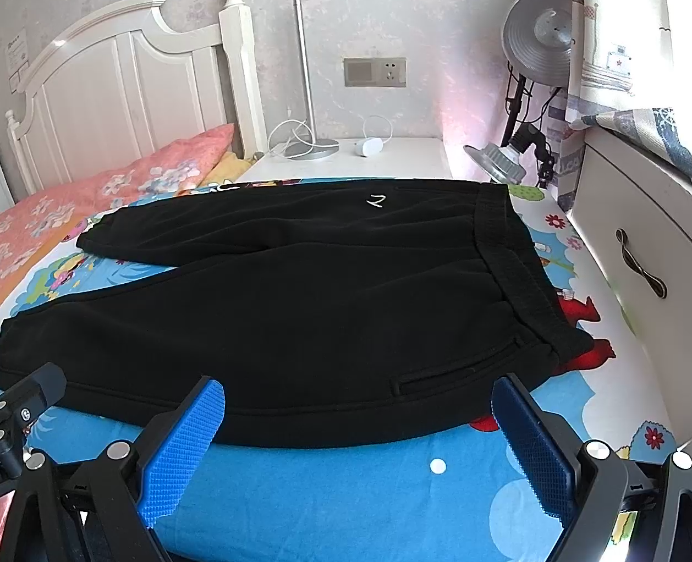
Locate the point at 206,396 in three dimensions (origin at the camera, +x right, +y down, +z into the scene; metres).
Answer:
(-0.046, 0.037, 0.099)

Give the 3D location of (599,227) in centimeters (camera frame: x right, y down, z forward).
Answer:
(36.2, -7.8, 38.4)

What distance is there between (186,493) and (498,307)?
1.086ft

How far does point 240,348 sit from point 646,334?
0.438 metres

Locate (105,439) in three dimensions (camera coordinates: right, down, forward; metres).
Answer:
(-0.241, 0.155, 0.248)

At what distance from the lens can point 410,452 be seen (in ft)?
0.769

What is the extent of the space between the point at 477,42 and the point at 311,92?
0.499 m

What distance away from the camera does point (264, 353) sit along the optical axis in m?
0.304

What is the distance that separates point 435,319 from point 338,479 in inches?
6.69

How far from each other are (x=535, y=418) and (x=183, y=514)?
0.262 meters

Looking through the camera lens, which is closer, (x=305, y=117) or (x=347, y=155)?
(x=347, y=155)

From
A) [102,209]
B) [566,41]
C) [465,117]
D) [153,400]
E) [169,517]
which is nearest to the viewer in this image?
[169,517]

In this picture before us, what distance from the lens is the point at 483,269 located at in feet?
1.155

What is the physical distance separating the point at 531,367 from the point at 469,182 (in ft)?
1.218

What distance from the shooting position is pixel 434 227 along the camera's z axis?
41.4 cm

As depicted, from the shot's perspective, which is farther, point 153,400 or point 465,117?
point 465,117

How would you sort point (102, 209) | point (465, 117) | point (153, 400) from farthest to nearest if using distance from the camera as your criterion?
point (465, 117) → point (102, 209) → point (153, 400)

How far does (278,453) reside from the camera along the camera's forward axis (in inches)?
9.53

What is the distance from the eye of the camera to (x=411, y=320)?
1.036ft

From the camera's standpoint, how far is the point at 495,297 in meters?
0.322

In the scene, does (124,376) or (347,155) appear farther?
(347,155)

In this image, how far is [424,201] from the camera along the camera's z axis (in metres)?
0.492

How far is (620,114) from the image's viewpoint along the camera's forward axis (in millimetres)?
279
